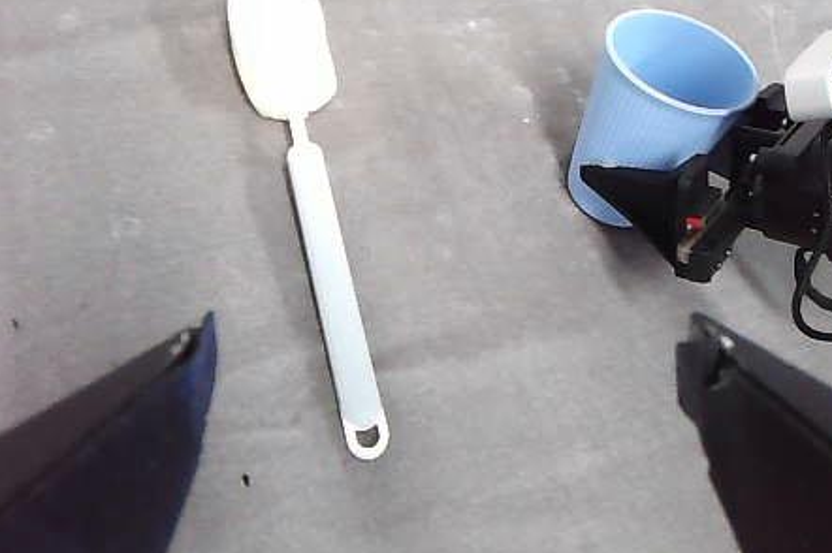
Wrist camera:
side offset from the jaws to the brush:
7 centimeters left.
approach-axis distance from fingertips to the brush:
27 centimeters.
